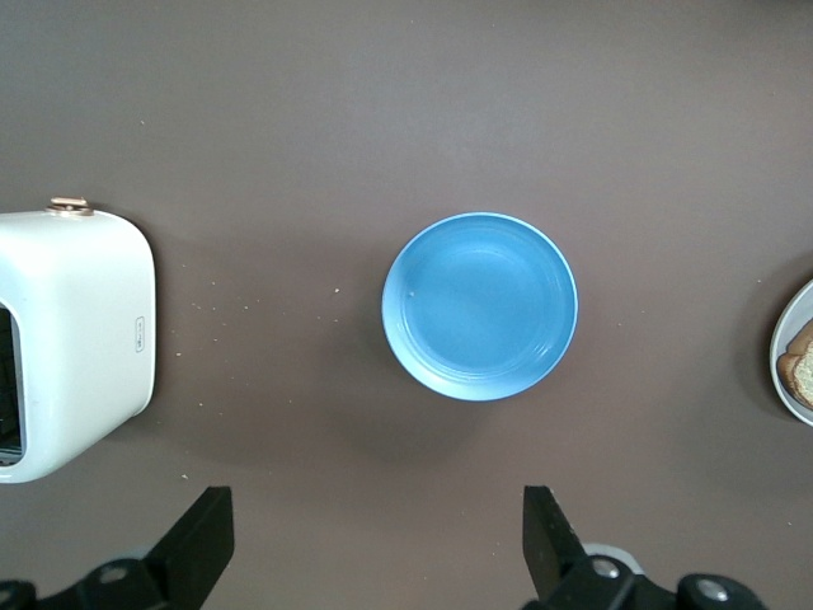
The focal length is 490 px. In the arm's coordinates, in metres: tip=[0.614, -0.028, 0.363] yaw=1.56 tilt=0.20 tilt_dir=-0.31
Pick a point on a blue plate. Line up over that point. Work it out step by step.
Blue plate: pixel (480, 301)
Where the gripper would land: (421, 274)
Gap right in the picture ≈ 0.062 m
Gap up in the picture ≈ -0.031 m
Picture right, in the arm's axes = (cos(yaw), sin(yaw)) = (cos(1.56), sin(1.56)) = (0.011, 1.000)
Picture up, in the arm's axes = (-sin(yaw), cos(yaw)) = (-1.000, 0.011)
Move = gap right * picture right + gap up * picture up = 0.062 * (0.011, 1.000) + (-0.031) * (-1.000, 0.011) = (0.032, 0.062) m
Goal = tip + move = (0.614, -0.028) + (0.032, 0.062) = (0.646, 0.034) m
Distance to move = sqrt(0.032^2 + 0.062^2) = 0.070 m
Lined up before moving (within 0.02 m)? 0.070 >= 0.02, so no
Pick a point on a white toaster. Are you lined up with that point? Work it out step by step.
White toaster: pixel (78, 267)
Where the gripper would land: (421, 274)
Gap right in the picture ≈ -0.283 m
Gap up in the picture ≈ 0.033 m
Picture right, in the arm's axes = (cos(yaw), sin(yaw)) = (cos(1.56), sin(1.56)) = (0.011, 1.000)
Picture up, in the arm's axes = (-sin(yaw), cos(yaw)) = (-1.000, 0.011)
Move = gap right * picture right + gap up * picture up = -0.283 * (0.011, 1.000) + 0.033 * (-1.000, 0.011) = (-0.036, -0.283) m
Goal = tip + move = (0.614, -0.028) + (-0.036, -0.283) = (0.578, -0.311) m
Distance to move = sqrt((-0.036)^2 + (-0.283)^2) = 0.285 m
Lined up (within 0.02 m)? 0.285 >= 0.02, so no
